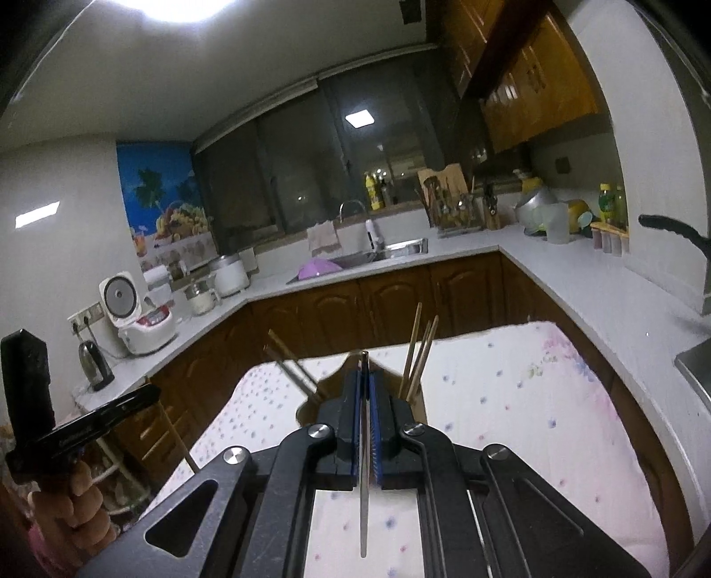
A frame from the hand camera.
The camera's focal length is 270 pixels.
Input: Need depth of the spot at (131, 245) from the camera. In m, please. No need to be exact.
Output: roughly 1.3 m
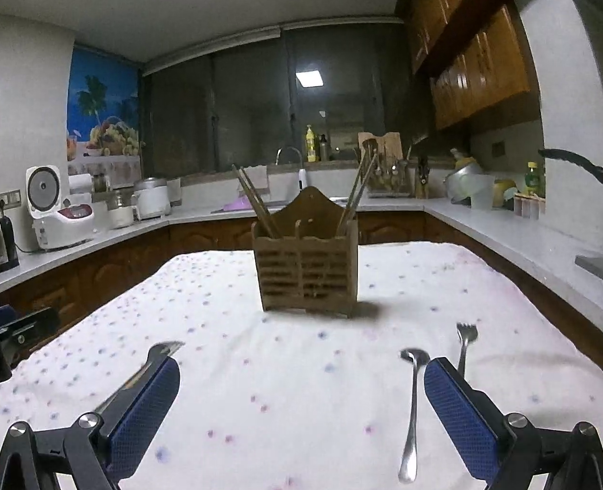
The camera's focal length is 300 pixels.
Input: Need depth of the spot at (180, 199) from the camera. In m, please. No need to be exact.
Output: roughly 2.2 m
